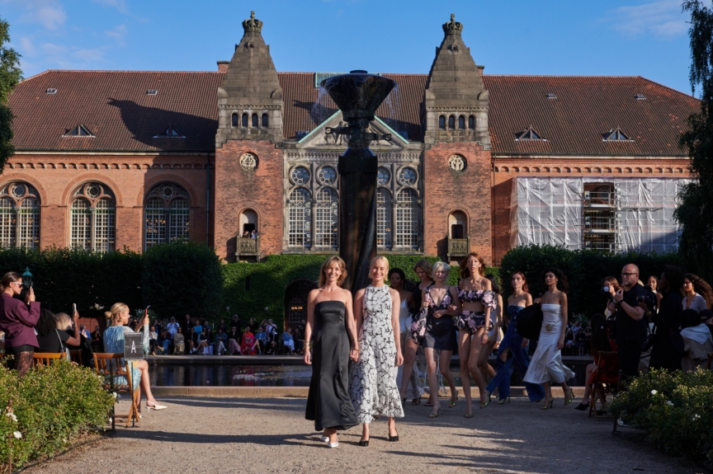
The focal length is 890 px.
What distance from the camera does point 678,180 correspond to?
46312mm

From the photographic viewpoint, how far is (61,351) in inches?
444

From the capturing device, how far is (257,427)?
33.0ft

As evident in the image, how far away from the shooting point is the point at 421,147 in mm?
44469

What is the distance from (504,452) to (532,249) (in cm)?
3068

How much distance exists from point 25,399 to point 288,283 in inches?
1390

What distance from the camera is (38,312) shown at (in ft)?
33.4

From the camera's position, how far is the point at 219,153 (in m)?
43.8

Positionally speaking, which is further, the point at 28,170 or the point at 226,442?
the point at 28,170

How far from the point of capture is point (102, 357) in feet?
33.4

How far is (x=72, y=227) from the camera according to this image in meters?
45.8

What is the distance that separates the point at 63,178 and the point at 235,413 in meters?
37.1

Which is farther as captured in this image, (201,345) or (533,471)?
(201,345)

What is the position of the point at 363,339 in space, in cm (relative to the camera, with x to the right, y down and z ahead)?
(7, 105, 907)

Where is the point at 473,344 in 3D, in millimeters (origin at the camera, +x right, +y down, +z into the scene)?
(1521, 1397, 11531)

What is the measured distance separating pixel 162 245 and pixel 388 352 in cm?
3090

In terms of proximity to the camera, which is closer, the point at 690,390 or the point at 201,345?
the point at 690,390

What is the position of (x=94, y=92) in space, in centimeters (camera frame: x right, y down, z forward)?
(-1463, -806, 4944)

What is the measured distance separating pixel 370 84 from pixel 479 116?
33033 millimetres

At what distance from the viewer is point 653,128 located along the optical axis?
1902 inches

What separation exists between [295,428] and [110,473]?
9.43 feet

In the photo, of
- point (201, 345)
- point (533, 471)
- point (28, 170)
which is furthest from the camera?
point (28, 170)

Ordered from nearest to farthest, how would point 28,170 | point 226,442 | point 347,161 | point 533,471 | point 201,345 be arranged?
point 533,471 → point 226,442 → point 347,161 → point 201,345 → point 28,170
